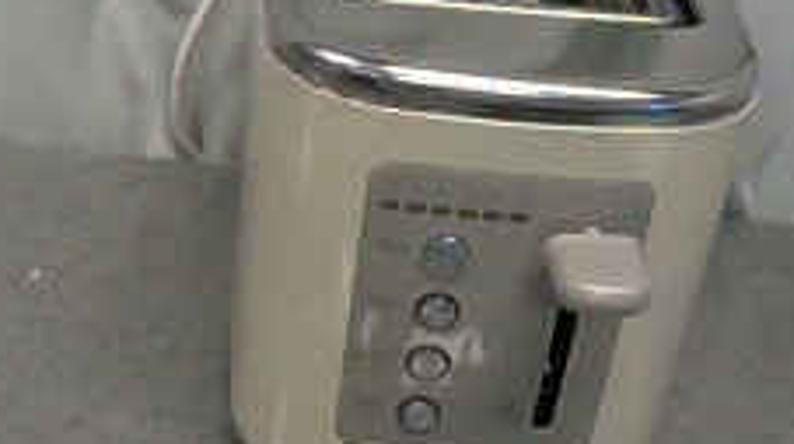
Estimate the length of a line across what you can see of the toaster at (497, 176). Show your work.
Real span ≈ 14.3 cm
Opposite edges: (247, 156), (725, 195)
Span in the image = √((725 - 247)² + (195 - 156)²) = 480 px
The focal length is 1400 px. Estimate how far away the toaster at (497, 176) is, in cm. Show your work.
Depth = focal length · real span / span in the image = 1400 · 14.3 / 480 = 41.7 cm
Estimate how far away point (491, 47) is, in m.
0.403
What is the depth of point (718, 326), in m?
0.607
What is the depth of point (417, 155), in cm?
40.3
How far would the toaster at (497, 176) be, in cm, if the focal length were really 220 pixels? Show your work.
Depth = focal length · real span / span in the image = 220 · 14.3 / 480 = 6.6 cm
